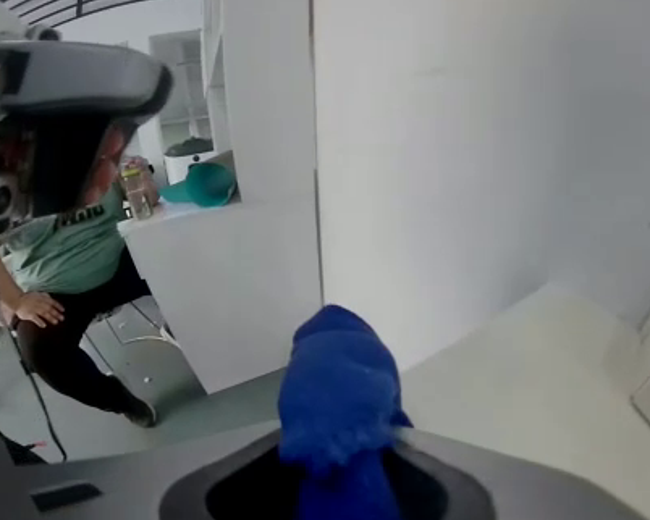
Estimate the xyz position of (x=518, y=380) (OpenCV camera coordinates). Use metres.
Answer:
(0.130, 0.076, 0.123)

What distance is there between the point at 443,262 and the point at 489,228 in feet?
0.35

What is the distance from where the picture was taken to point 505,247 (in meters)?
0.29

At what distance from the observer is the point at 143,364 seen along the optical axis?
41.71 inches

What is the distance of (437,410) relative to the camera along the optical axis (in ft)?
0.37

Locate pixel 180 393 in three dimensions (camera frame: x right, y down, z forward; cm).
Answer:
(-67.5, 58.6, 91.8)

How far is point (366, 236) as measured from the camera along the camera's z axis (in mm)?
610

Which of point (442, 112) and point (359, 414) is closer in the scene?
point (359, 414)

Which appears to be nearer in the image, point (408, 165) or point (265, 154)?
point (408, 165)

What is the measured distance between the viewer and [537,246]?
24.7 centimetres

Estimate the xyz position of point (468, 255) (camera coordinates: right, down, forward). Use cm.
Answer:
(22.3, -1.2, 34.9)

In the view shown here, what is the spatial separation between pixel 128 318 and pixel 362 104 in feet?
5.99

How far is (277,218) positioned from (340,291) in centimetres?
31.8

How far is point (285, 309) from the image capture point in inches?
36.99

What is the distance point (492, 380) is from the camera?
0.415 ft

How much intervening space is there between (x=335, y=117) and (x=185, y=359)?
4.138 ft

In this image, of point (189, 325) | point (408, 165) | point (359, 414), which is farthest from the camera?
point (189, 325)

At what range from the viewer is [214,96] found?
1.08 meters

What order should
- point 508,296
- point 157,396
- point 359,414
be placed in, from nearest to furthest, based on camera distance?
point 359,414
point 508,296
point 157,396

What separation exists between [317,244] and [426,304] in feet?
1.70

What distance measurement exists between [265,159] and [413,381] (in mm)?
721

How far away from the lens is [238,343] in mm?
905
